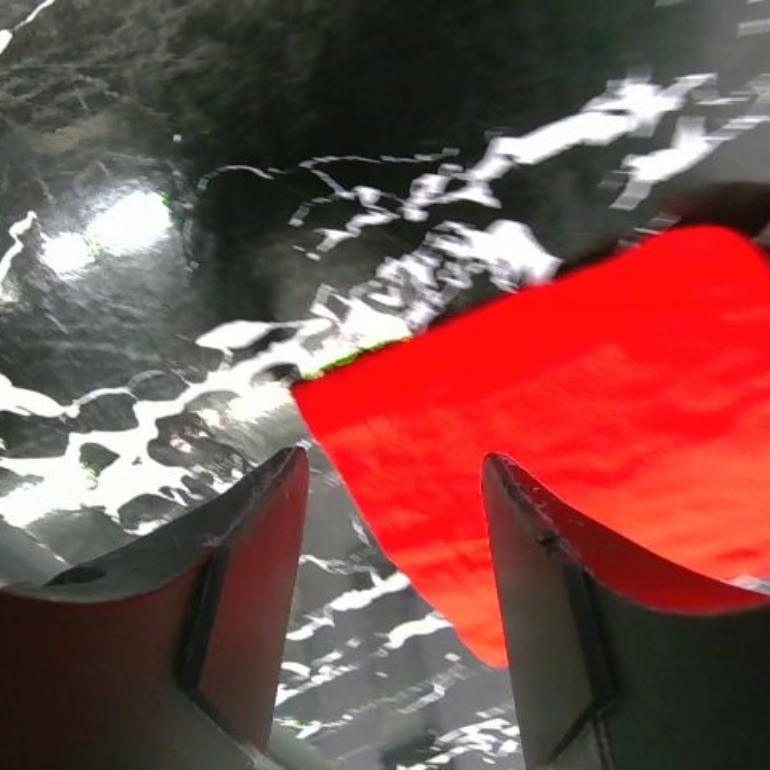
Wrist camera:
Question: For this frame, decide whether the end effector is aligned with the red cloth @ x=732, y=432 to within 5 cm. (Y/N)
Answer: N

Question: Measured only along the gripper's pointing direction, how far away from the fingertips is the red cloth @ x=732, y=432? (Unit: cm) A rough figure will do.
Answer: 4 cm more.

